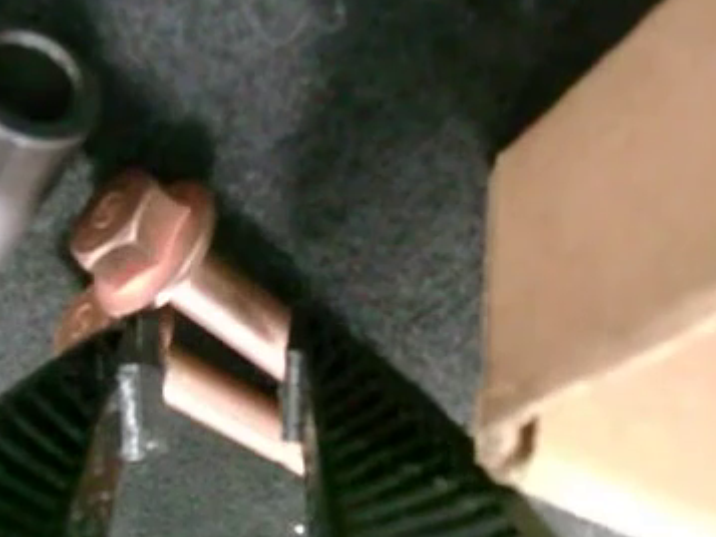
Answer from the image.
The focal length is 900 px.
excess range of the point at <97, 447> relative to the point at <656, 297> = 2.8 centimeters
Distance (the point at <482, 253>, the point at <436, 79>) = 3.1 centimeters
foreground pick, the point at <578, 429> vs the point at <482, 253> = the point at <578, 429>
